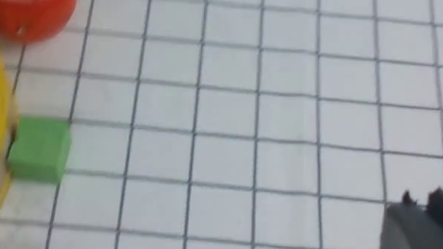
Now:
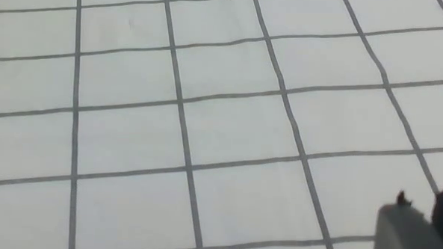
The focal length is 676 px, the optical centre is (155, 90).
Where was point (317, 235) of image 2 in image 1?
out of view
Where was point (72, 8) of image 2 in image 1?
[180, 238]
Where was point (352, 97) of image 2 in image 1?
out of view
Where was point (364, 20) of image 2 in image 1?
out of view
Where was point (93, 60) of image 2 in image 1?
out of view
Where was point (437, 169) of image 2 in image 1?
out of view
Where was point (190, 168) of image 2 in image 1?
out of view
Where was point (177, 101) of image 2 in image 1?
out of view
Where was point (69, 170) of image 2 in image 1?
out of view
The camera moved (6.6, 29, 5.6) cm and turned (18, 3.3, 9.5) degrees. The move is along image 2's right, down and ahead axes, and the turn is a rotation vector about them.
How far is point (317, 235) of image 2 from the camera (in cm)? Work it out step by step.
In image 1: out of view, so can't triangulate
Estimated depth ≈ 25.4 cm
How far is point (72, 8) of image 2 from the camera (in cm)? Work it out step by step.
In image 1: (180, 238)
Lens distortion: small
With the camera's turn undone = (180, 238) rotated by (-18, -3.3, -9.5) degrees = (188, 480)
Parallax in y = 480 − 8 = 472 px
Pixels from centre = 480 − 90 = 390 px
Depth = (focal length × move down − pixels from centre × move ahead) / parallax = (676 × 29 − 390 × 5.6) / 472 = (19604 − 2184) / 472 = 17420 / 472 = 36.9 cm
